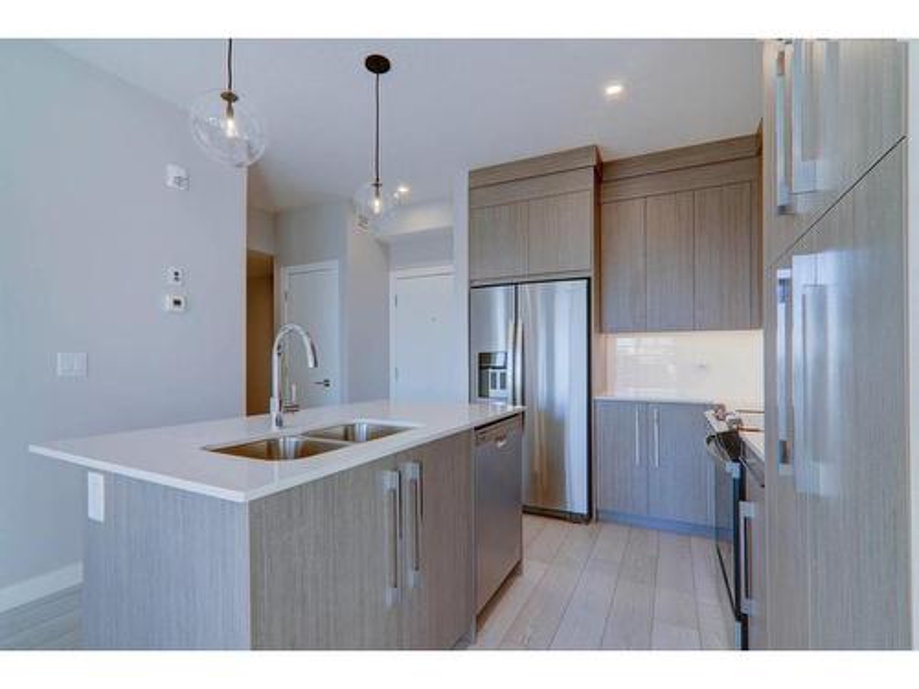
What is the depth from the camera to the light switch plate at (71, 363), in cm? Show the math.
Edges: (55, 364), (88, 364)
Real size across the view ≈ 16.5 cm
Size in pixels = 88 - 55 = 33 px
Focal length ≈ 420 px
Distance = focal length · real size / size in pixels = 420 · 16.5 / 33 = 210.0 cm
